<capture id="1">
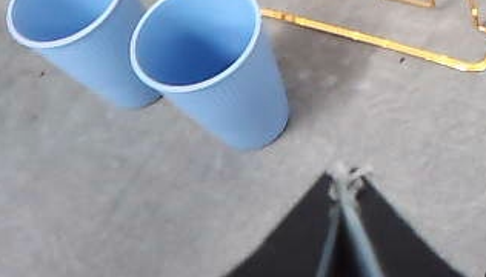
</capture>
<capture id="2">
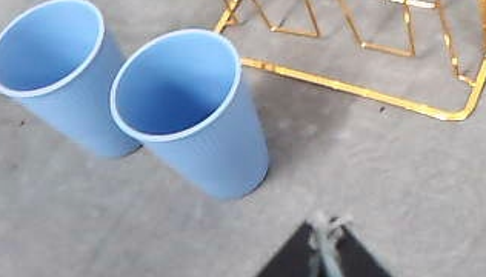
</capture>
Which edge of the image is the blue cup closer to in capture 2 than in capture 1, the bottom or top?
bottom

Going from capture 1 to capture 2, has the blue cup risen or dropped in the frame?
dropped

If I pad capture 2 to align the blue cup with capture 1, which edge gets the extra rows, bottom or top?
bottom

